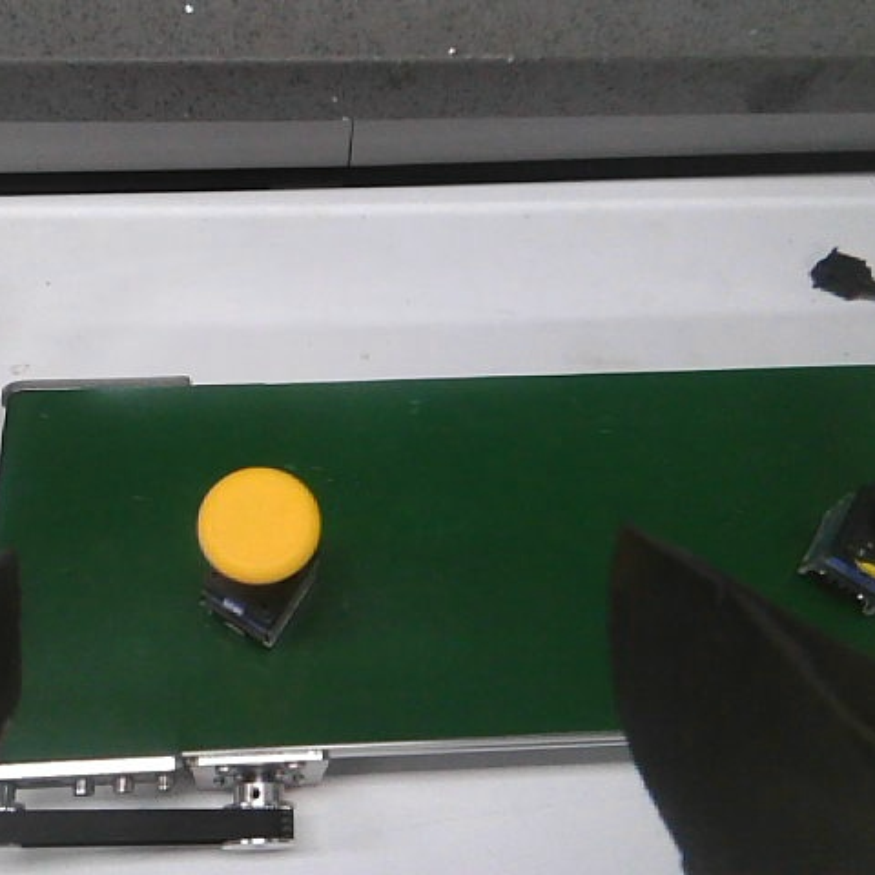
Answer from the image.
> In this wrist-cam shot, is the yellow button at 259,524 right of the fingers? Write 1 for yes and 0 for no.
0
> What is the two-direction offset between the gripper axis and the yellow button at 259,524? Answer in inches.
0.6 inches to the left and 2.6 inches down.
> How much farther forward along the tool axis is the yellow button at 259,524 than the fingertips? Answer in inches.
6.3 inches.
